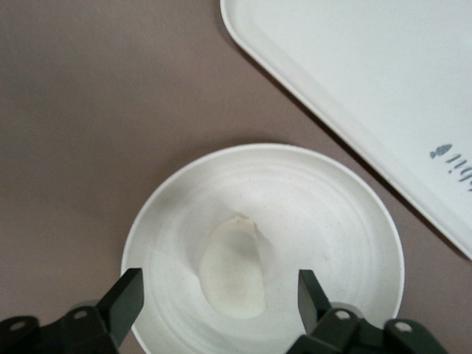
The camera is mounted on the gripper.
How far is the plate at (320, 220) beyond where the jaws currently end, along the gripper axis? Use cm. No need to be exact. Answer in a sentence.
Looking down the gripper's axis, the fingertips are behind the plate at (320, 220) by 5 centimeters.
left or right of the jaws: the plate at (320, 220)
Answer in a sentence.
To center on the plate at (320, 220), the arm must translate right.
